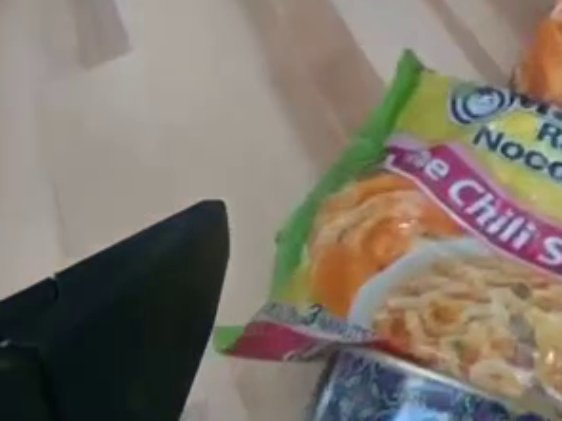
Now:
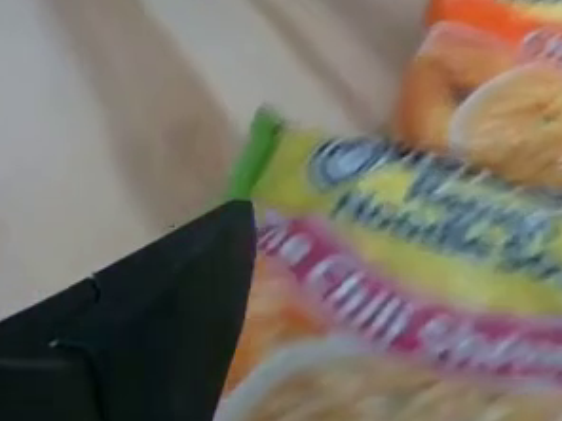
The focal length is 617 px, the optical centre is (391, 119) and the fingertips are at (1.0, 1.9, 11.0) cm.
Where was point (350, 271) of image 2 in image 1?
[484, 191]
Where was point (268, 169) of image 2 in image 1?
[412, 101]
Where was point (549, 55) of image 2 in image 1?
out of view
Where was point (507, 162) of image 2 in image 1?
out of view
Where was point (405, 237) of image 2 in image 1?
[532, 170]
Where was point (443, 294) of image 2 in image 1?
out of view
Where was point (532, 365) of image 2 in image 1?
out of view
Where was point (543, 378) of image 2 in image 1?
out of view
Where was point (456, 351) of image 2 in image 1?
out of view
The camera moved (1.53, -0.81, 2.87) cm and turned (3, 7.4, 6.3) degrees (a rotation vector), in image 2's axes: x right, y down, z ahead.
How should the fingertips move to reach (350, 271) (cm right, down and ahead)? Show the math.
Same point in image 1: (484, 191)
Lens distortion: small
Without the rotation = (484, 191) rotated by (-3, -7.4, -6.3) degrees = (413, 217)
Parallax in x = 413 - 350 = 63 px
Pixels from centre = 413 - 391 = 22 px
Depth = (focal length * move right - pixels from centre * move ahead) / parallax = (617 * 1.53 - 22 * 2.87) / 63 = (944.01 - 63.14) / 63 = 880.87 / 63 = 14.0 cm
Right of the camera = (x - centre x) * depth / focal length = (350 - 391) * 14.0 / 617 = -0.9 cm
Down from the camera = (y - centre y) * depth / focal length = (271 - 119) * 14.0 / 617 = 3.4 cm
Offset = (right, down, depth) - fingertips = (-0.9, 3.4, 14.0) - (1.0, 1.9, 11.0) = (-1.9, 1.5, 3.0) cm
Is that point where the fingertips would close? no
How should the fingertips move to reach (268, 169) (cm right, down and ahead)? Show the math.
Same point in image 1: (412, 101)
Lens distortion: small
Without the rotation = (412, 101) rotated by (-3, -7.4, -6.3) degrees = (332, 135)
Parallax in x = 332 - 268 = 64 px
Pixels from centre = 332 - 391 = -59 px
Depth = (focal length * move right - pixels from centre * move ahead) / parallax = (617 * 1.53 - (-59) * 2.87) / 64 = (944.01 - (-169.33)) / 64 = 1113.34 / 64 = 17.4 cm
Right of the camera = (x - centre x) * depth / focal length = (268 - 391) * 17.4 / 617 = -3.5 cm
Down from the camera = (y - centre y) * depth / focal length = (169 - 119) * 17.4 / 617 = 1.4 cm
Offset = (right, down, depth) - fingertips = (-3.5, 1.4, 17.4) - (1.0, 1.9, 11.0) = (-4.5, -0.5, 6.4) cm
Is that point where the fingertips would close? no
